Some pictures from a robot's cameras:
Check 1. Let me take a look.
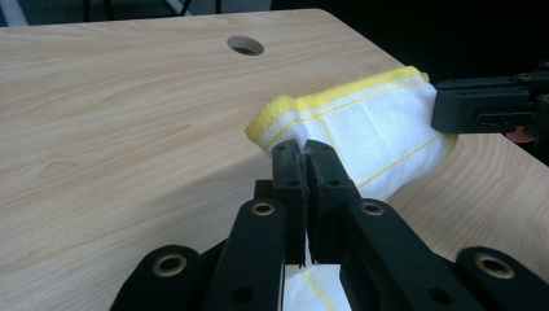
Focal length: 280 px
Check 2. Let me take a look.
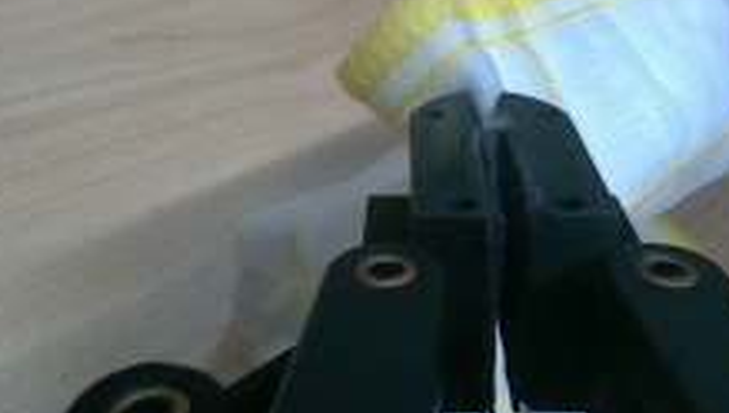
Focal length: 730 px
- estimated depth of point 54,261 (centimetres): 18.0
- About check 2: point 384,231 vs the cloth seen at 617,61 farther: cloth seen at 617,61
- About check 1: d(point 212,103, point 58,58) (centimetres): 15.0
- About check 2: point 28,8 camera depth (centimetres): 22.3
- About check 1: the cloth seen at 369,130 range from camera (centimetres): 13.5
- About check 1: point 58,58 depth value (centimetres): 26.6
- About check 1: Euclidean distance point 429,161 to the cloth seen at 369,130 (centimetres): 5.2
